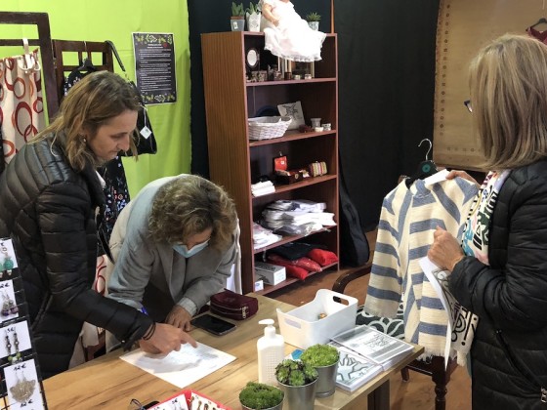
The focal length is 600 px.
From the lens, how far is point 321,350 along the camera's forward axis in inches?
59.7

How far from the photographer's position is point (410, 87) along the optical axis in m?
5.62

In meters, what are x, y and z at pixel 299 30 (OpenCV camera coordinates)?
(0.17, -1.11, 3.81)

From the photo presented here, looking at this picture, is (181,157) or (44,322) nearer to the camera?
(44,322)

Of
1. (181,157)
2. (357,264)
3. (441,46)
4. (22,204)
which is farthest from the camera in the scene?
(441,46)

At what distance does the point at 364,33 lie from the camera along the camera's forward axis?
4.92 metres

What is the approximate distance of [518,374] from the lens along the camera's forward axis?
1438mm

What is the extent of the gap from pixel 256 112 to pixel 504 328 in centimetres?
295

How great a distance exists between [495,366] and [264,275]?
267 centimetres

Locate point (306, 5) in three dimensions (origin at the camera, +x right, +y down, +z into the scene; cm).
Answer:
(24, -146, 435)

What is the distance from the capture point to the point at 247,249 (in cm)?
388

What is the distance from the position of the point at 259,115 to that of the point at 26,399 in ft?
10.3

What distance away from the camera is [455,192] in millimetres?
2202

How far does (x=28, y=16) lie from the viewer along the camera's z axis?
255cm

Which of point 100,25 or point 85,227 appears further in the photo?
point 100,25

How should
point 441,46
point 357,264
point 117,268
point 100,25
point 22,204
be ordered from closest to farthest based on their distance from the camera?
1. point 22,204
2. point 117,268
3. point 100,25
4. point 357,264
5. point 441,46

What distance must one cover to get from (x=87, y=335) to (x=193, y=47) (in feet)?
6.52

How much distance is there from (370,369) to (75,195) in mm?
940

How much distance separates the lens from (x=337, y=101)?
14.1 ft

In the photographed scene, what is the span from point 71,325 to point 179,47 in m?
2.29

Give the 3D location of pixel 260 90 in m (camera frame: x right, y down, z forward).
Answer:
(-0.09, -0.80, 4.15)

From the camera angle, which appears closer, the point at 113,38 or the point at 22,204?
the point at 22,204

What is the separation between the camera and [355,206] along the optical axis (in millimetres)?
5110
